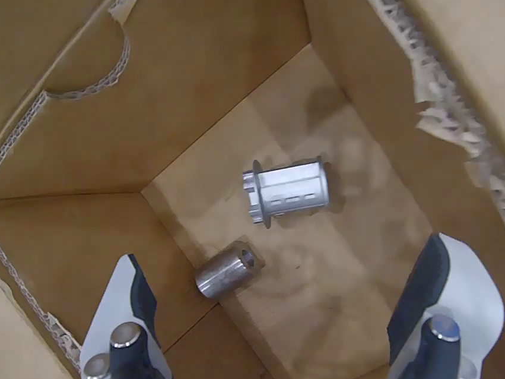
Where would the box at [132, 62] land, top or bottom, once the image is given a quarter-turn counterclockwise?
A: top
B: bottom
B: bottom
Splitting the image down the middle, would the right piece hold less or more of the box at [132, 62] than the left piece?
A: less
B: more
A: less
